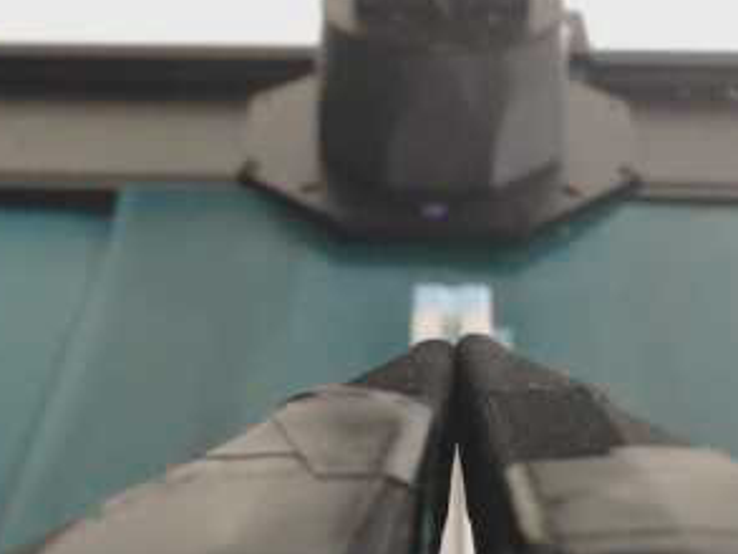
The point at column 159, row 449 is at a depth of 62.3 centimeters.
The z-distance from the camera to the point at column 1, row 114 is 89.3 centimeters.
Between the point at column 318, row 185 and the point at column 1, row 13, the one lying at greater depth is the point at column 1, row 13.
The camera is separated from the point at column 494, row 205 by 76.6 centimeters.
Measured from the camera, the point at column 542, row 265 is 74.6 centimeters away.
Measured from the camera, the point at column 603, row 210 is 79.4 centimeters away.
